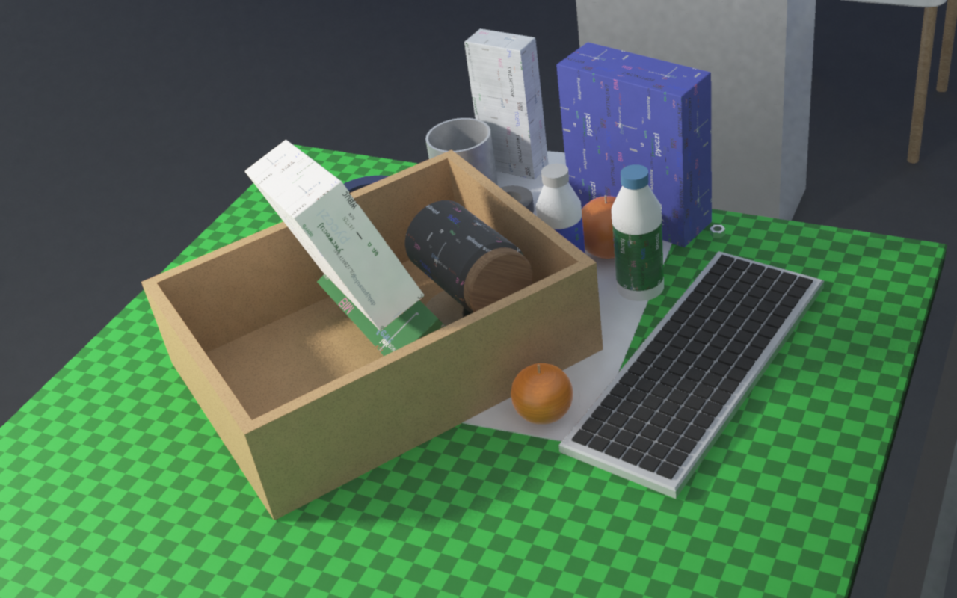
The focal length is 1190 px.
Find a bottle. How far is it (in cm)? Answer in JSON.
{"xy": [638, 237], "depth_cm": 131.1}
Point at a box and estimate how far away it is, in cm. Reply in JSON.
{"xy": [509, 99], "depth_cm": 153.3}
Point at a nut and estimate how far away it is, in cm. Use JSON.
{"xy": [717, 231], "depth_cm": 144.2}
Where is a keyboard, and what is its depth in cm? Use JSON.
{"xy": [692, 373], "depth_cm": 124.0}
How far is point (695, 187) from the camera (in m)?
1.406
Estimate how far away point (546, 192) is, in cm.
132.9
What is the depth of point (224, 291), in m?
1.360
